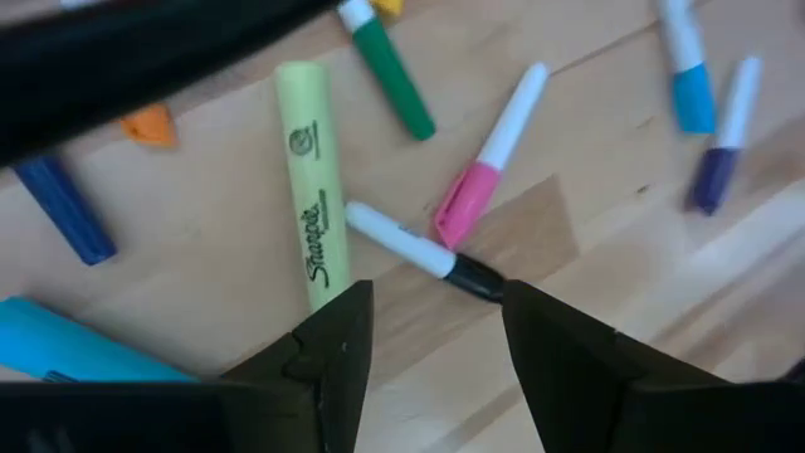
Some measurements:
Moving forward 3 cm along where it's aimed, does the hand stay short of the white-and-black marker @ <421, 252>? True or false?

true

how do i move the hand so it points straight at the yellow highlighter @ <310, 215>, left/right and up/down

4.3 cm left / 1.2 cm up

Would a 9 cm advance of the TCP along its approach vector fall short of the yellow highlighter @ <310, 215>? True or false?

false

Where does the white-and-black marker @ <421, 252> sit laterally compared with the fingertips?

0.4 cm left

